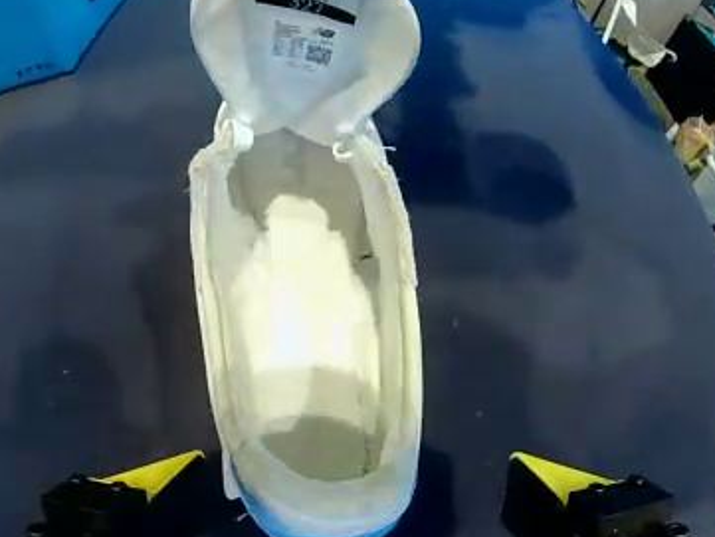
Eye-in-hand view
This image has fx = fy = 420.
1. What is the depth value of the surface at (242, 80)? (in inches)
About 5in
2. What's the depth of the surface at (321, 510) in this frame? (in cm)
About 9cm
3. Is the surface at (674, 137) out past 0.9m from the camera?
Yes
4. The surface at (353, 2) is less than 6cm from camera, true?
No
